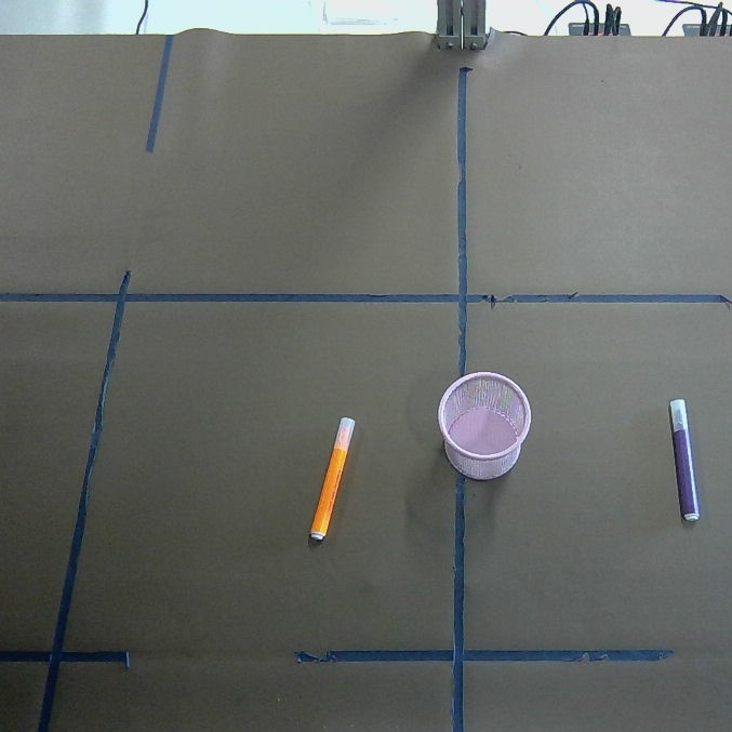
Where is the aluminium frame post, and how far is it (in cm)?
(462, 24), 98.8 cm
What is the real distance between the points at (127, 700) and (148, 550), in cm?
14.5
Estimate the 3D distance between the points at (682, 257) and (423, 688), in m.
0.577
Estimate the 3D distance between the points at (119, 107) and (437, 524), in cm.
69.3
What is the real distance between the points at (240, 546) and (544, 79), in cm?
71.1
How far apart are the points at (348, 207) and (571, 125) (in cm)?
31.0
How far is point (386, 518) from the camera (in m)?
0.807
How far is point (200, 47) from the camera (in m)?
1.018
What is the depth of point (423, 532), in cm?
80.0
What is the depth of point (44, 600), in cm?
76.8
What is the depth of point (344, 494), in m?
0.816
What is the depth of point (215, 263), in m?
0.917
